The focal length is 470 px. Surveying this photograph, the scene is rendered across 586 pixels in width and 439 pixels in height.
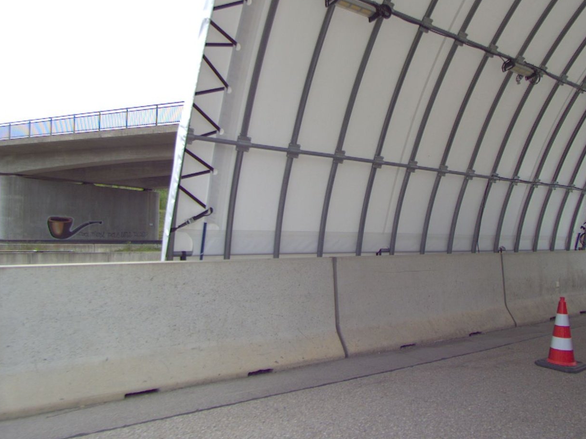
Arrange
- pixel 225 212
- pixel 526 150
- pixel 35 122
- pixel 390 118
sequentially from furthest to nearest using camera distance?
pixel 35 122
pixel 526 150
pixel 390 118
pixel 225 212

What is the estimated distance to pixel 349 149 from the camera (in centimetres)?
635

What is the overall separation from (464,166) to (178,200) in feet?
16.0

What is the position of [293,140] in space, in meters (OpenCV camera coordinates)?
(0.00, -0.93, 5.85)

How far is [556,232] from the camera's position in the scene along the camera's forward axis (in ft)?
33.1

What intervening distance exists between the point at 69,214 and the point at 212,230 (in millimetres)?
39485

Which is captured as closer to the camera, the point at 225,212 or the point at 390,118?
the point at 225,212

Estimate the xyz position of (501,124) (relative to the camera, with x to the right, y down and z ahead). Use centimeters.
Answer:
(349, -153, 787)

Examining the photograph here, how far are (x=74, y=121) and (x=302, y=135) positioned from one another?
2978 cm

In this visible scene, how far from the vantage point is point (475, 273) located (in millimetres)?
7223

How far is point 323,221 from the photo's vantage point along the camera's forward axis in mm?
6366

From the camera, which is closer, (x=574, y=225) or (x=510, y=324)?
(x=510, y=324)

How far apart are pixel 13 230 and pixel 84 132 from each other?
13.4 metres

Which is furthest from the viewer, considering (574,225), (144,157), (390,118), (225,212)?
(144,157)

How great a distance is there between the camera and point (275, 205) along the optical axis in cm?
596

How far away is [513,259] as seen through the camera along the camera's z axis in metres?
7.84

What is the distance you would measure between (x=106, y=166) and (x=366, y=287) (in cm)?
3845

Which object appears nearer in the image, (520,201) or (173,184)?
(173,184)

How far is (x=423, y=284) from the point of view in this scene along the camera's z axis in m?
6.58

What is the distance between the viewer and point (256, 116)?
214 inches

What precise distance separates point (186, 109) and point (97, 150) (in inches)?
1220

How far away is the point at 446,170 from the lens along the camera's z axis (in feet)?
24.3

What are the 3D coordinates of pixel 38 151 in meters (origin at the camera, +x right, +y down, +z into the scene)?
(-19.39, -4.94, 36.45)
